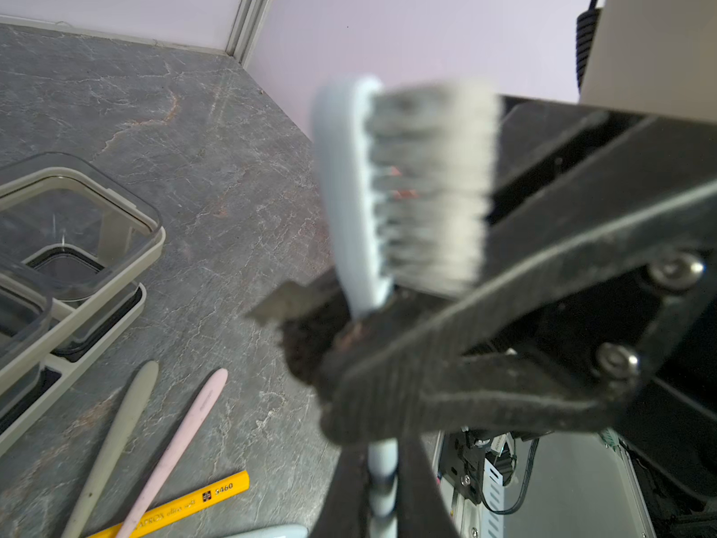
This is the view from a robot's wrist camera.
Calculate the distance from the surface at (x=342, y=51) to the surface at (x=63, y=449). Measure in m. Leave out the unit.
0.666
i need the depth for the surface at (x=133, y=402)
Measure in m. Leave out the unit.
0.241
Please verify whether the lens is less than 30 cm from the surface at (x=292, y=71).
No
